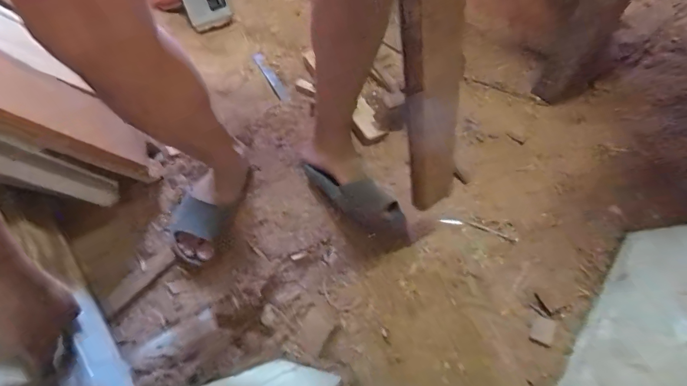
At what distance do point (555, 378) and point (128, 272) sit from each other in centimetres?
80.1

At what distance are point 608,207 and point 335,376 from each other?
2.135 feet

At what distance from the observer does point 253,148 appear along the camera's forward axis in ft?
2.711

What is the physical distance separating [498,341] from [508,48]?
73.8cm

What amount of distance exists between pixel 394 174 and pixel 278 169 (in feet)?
0.885

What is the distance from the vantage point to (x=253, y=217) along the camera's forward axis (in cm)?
74.7

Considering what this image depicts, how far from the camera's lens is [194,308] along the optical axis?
663 mm

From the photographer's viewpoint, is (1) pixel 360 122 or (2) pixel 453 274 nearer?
(2) pixel 453 274

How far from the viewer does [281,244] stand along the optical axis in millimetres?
718

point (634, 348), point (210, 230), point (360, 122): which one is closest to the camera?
point (634, 348)

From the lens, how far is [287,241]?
72.2 centimetres

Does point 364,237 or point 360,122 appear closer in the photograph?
point 364,237

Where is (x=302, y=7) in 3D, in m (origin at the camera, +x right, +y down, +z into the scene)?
(-0.130, -0.585, 1.097)

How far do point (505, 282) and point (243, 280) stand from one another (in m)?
0.511

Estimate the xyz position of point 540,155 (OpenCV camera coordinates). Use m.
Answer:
(0.448, -0.087, 0.795)

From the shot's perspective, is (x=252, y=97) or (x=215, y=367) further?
(x=252, y=97)

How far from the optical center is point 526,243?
2.332 feet

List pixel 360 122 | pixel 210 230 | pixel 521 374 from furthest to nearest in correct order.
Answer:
pixel 360 122
pixel 210 230
pixel 521 374

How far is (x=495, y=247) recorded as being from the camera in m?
0.710

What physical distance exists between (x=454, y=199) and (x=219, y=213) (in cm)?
50.5

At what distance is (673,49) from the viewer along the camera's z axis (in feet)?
2.637

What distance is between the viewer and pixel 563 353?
1.983ft

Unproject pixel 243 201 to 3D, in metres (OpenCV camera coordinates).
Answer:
(-0.218, 0.019, 0.763)
